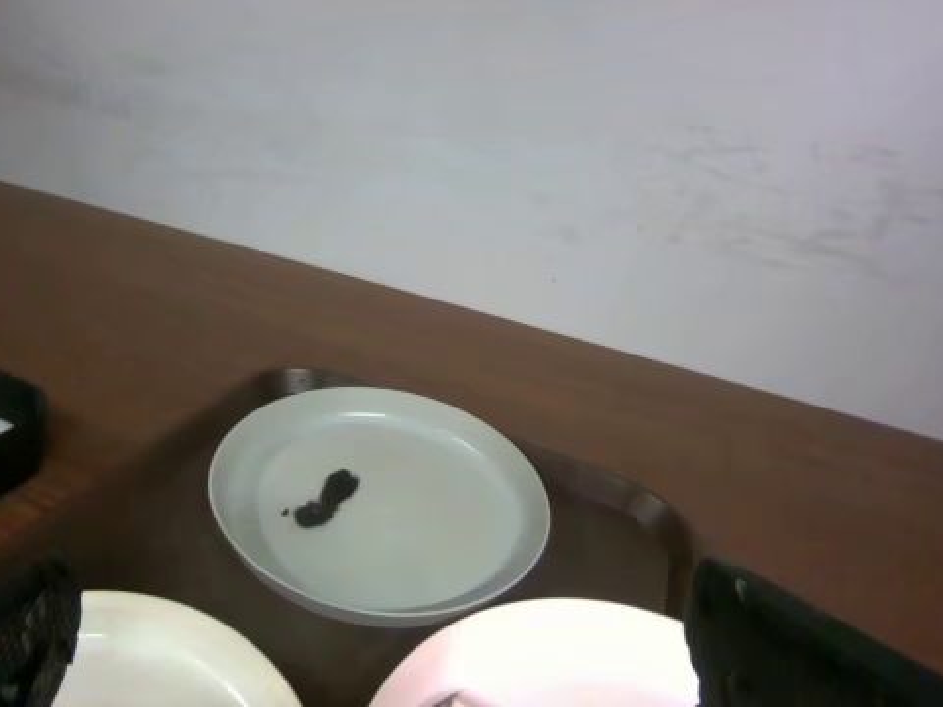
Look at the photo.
How wide is the pale plate near (431, 543) from the gripper's point of view?
A) 0.19m
B) 0.36m
A
Give me the depth of the pale plate near (431, 543).
A) 0.66m
B) 0.35m
C) 1.27m
B
